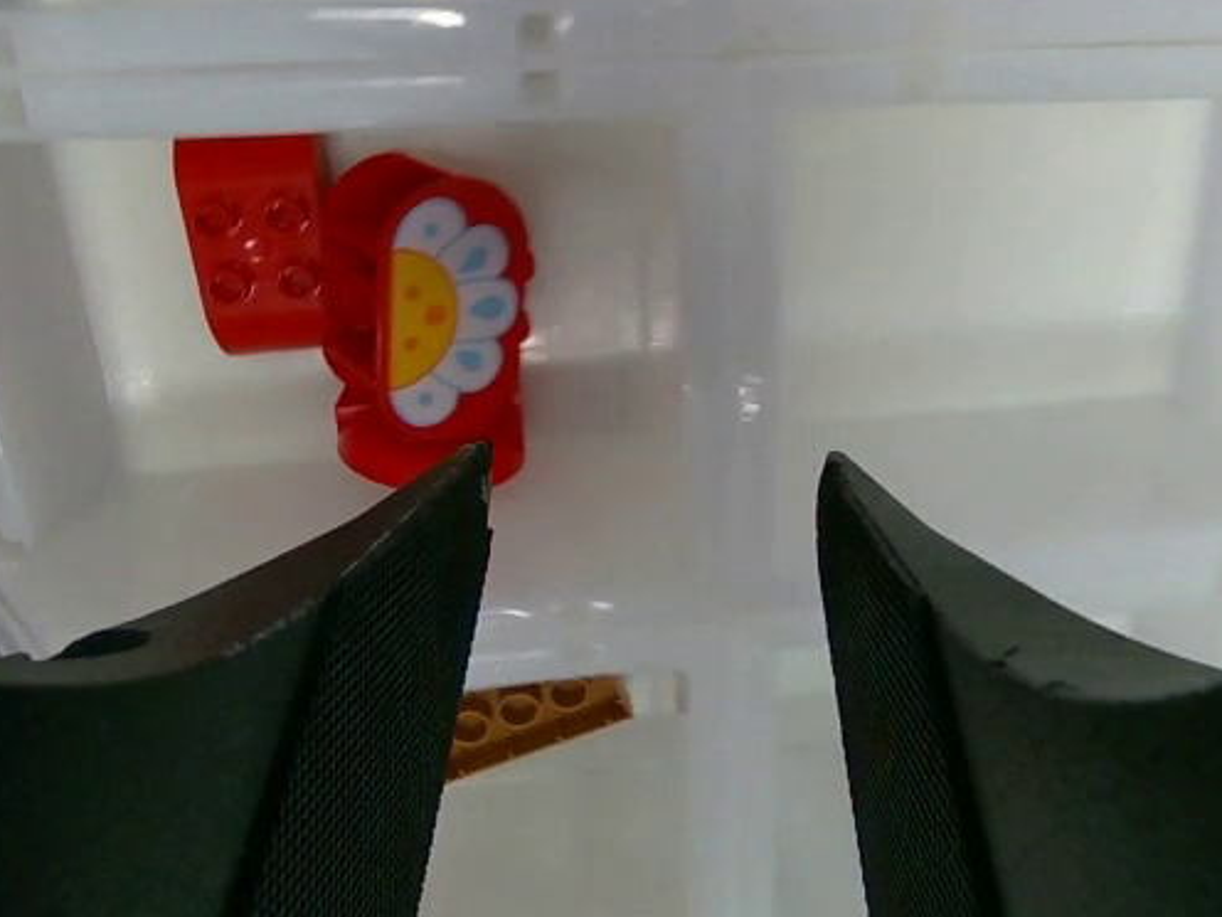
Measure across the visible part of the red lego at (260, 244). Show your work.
Real span ≈ 2.9 cm
Endpoints: (190, 247), (318, 243)
Apparent span = √((318 - 190)² + (247 - 243)²) = 128 px
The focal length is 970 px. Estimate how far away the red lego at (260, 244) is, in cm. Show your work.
Depth = focal length × real span / apparent span = 970 × 2.9 / 128 = 22.0 cm
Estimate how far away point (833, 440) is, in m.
0.281
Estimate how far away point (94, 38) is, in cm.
15.9
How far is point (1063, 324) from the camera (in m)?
0.288
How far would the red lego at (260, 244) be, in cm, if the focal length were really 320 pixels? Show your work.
Depth = focal length × real span / apparent span = 320 × 2.9 / 128 = 7.2 cm
